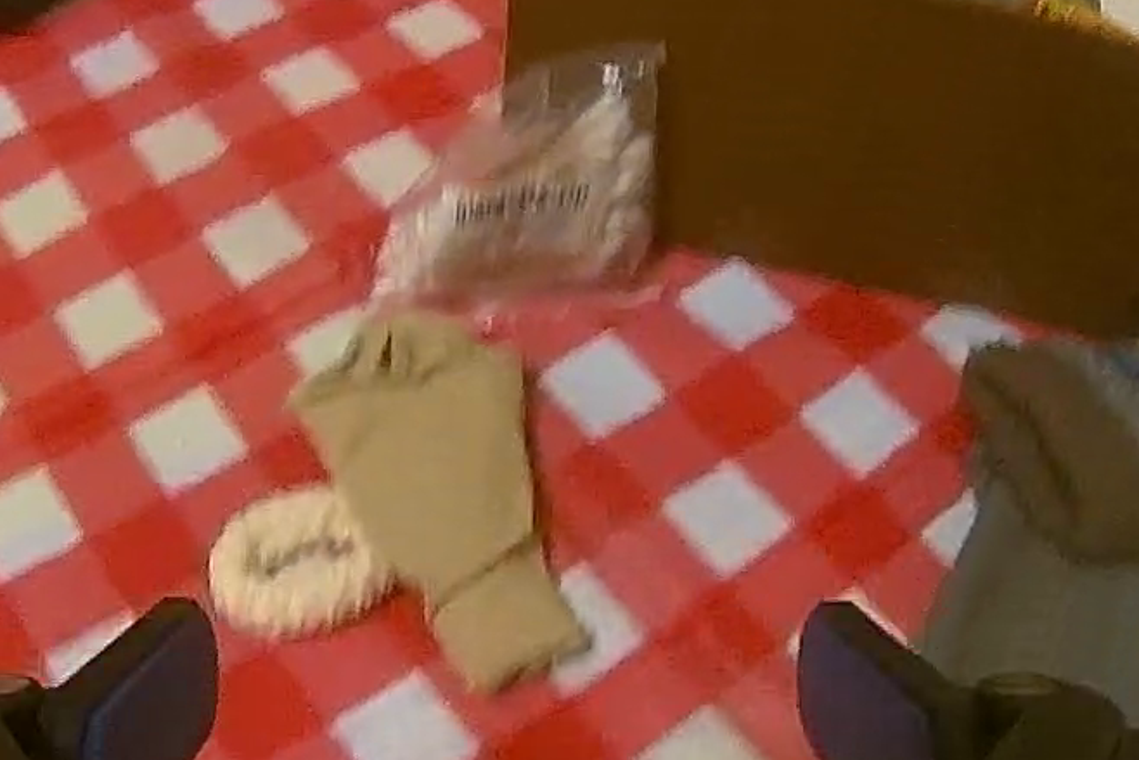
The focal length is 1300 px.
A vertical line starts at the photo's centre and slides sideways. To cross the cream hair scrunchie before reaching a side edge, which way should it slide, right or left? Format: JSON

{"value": "left"}

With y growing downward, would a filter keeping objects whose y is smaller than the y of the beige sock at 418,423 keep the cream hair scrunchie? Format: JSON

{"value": "no"}

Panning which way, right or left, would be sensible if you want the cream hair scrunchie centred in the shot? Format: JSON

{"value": "left"}

